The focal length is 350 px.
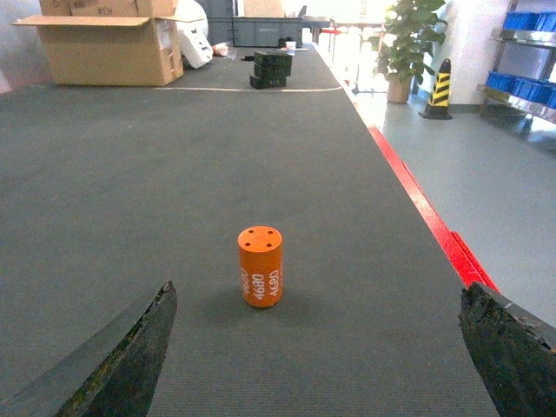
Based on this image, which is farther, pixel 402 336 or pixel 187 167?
pixel 187 167

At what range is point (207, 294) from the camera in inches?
15.44

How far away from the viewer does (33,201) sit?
57.8cm

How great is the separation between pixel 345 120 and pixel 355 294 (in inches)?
28.35

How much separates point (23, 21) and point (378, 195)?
1.438m

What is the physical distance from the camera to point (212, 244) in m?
0.474

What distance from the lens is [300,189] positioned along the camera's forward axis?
62.9 cm

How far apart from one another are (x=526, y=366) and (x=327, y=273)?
35.4 cm

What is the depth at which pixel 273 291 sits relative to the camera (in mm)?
364

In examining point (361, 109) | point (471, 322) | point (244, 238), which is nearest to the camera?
point (471, 322)

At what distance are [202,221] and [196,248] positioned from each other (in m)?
0.069

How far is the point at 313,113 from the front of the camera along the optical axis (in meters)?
1.060

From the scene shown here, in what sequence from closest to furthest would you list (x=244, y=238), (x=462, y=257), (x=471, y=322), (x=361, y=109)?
(x=471, y=322) → (x=244, y=238) → (x=462, y=257) → (x=361, y=109)

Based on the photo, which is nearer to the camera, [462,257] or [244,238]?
[244,238]

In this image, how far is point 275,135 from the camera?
897 millimetres

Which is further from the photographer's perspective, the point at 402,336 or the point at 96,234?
the point at 96,234

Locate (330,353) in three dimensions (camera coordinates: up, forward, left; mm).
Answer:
(-130, 327, -44)

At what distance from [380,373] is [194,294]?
21.1 cm

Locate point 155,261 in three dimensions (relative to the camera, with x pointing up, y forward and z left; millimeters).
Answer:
(-59, 441, 164)

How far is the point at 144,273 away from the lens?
1.387ft

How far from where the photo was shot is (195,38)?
5.893 ft

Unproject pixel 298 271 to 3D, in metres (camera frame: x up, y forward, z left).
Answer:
(-0.068, 0.427, -0.018)
